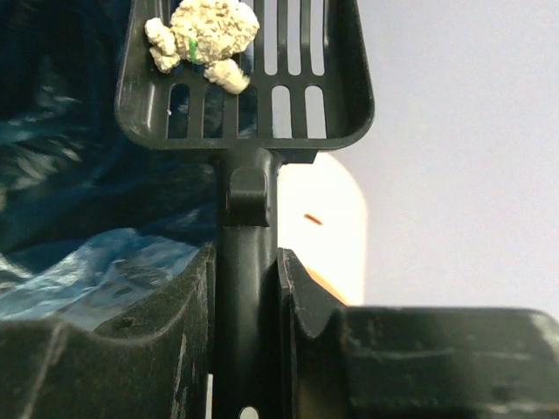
**Question:** Could you work out the distance between the black slotted scoop at [240, 140] and pixel [365, 27]? Report lengths in inches. Digits only.
**Answer:** 18.2

**Question:** Could you work out the distance between pixel [547, 41] and pixel [386, 142]? Report lengths in inches. Digits only.
**Answer:** 8.1

**Question:** Could you work out the distance between pixel [468, 65] and pixel [233, 27]? Report lengths in inches. Digits only.
**Answer:** 15.8

**Question:** Could you work out the distance between pixel [164, 29] and pixel [89, 100]? Report lengths in inches. Digits only.
**Answer:** 7.6

**Question:** Camera distance of the black slotted scoop at [240, 140]? Report lengths in inches. Digits only.
**Answer:** 5.5

